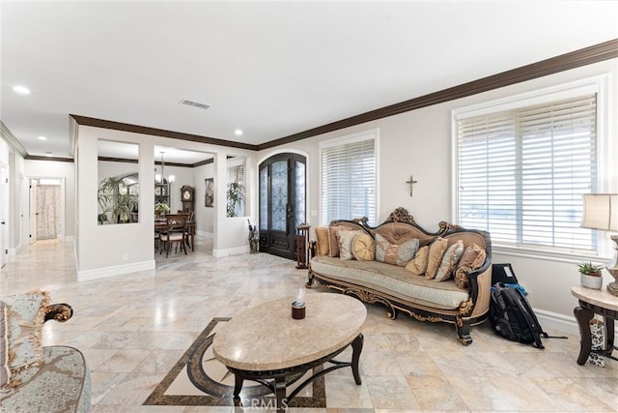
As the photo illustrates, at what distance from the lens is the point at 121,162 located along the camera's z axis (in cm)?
869

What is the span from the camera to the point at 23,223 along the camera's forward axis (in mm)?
7363

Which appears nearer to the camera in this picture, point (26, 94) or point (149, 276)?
point (26, 94)

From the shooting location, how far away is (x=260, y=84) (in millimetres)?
3273

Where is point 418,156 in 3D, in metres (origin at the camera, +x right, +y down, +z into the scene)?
(1.58, -0.72, 3.79)

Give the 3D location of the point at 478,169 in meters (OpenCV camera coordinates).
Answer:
(2.12, -0.46, 3.28)

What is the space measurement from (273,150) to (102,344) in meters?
4.90

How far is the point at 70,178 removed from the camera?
841 centimetres

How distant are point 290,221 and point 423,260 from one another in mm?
3529

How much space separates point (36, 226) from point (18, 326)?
10043mm

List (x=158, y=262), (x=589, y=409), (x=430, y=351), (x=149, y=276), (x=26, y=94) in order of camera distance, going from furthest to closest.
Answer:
(x=158, y=262) → (x=149, y=276) → (x=26, y=94) → (x=430, y=351) → (x=589, y=409)

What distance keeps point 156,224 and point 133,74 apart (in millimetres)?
4071

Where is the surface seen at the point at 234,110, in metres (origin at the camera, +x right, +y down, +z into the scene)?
(-1.21, -1.54, 4.24)

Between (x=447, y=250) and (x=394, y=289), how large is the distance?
2.37 feet

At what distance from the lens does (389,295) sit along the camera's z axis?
9.91ft

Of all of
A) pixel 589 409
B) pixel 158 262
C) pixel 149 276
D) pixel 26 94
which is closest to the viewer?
pixel 589 409

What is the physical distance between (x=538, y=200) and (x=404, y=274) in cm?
165

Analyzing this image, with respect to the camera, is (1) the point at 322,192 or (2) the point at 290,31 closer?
(2) the point at 290,31

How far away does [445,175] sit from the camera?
11.5 ft

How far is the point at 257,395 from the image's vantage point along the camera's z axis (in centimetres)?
183

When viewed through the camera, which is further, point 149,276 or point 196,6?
point 149,276

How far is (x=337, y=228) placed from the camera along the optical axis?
412cm

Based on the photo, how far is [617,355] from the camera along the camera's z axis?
7.41 ft
